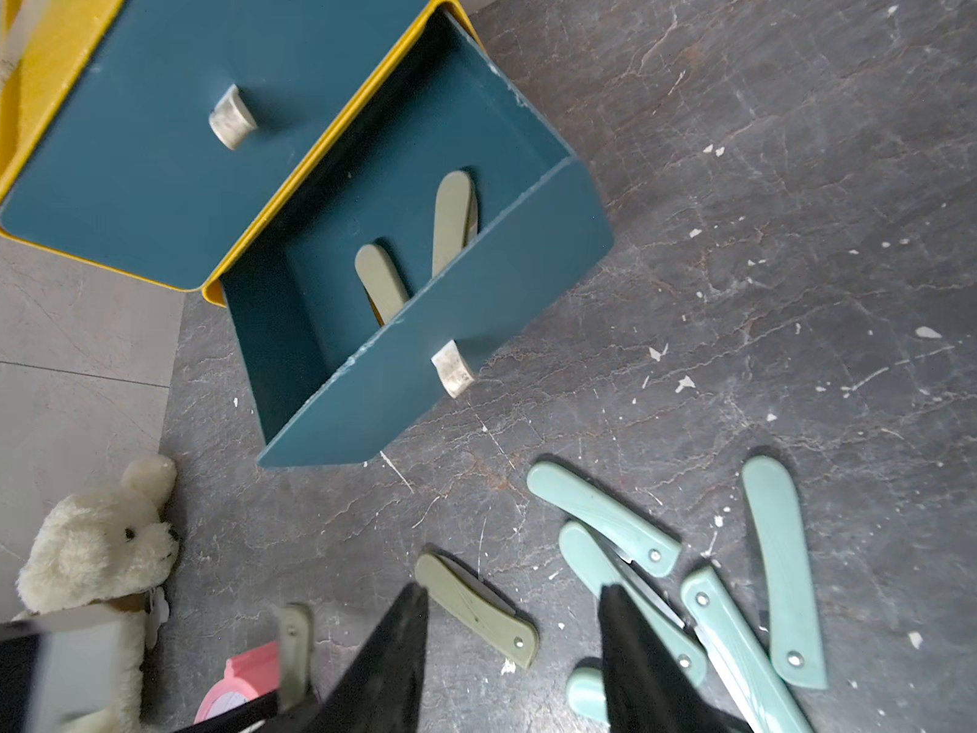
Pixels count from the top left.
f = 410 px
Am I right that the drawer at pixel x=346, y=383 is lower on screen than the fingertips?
No.
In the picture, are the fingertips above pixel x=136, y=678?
Yes.
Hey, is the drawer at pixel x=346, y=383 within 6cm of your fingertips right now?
No.
